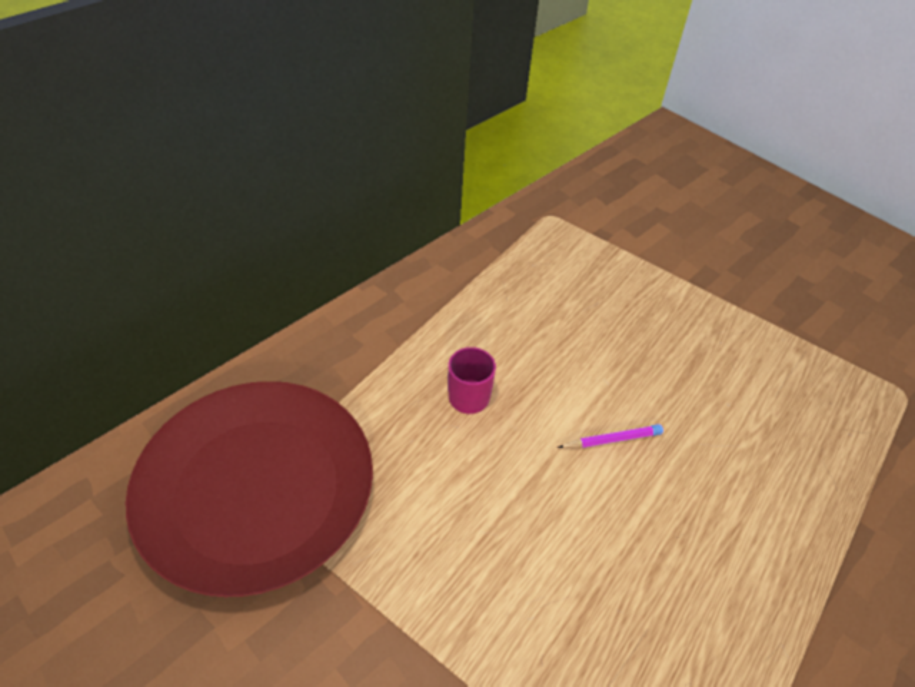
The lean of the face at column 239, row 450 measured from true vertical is 90 deg.
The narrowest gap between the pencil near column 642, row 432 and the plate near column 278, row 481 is 5.5 inches.
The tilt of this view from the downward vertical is 40 deg.
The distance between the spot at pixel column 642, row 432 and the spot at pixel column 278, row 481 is 10.9 inches.
